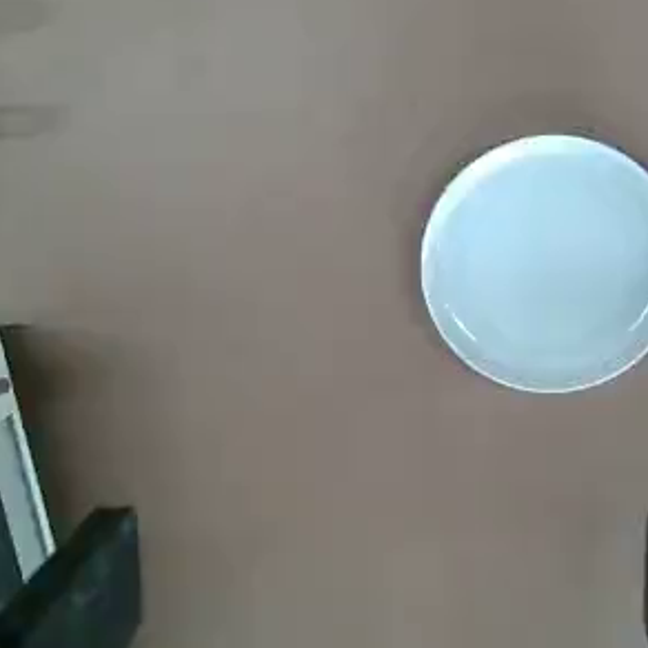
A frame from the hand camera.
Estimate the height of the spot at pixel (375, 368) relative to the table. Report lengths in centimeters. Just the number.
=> 0
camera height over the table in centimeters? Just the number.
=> 62
